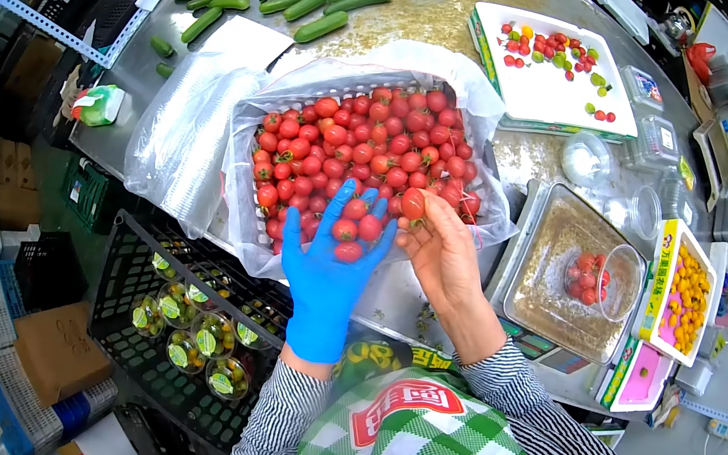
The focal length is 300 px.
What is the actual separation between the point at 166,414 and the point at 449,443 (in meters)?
0.631

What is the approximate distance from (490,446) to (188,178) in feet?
1.749

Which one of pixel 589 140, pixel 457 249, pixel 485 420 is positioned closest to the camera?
pixel 485 420

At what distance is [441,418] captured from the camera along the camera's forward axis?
0.673 ft

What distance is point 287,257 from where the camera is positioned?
299mm

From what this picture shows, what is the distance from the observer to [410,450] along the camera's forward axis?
152 mm

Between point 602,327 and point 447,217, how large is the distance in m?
0.450

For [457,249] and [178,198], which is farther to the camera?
[178,198]

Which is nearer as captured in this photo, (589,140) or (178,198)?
(178,198)

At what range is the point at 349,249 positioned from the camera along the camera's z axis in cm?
31.7

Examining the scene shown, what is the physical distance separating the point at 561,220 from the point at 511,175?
147 millimetres

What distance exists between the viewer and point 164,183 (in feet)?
1.307

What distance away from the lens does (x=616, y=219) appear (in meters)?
0.508

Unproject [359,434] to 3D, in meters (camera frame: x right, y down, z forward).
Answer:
(-0.005, 0.194, 0.227)

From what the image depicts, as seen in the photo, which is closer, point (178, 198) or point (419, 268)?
point (419, 268)

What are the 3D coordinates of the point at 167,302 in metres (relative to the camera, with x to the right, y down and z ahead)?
(-0.460, 0.170, 0.559)

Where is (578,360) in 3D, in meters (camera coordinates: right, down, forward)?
(0.468, 0.285, 0.464)

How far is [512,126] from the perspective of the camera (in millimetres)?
491

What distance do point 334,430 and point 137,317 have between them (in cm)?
63.4

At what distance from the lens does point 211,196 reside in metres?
0.451

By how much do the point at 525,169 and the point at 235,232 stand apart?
0.539 m

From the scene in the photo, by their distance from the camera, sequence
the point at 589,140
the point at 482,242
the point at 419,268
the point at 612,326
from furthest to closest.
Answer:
the point at 589,140
the point at 612,326
the point at 482,242
the point at 419,268

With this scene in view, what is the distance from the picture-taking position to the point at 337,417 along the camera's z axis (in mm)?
257
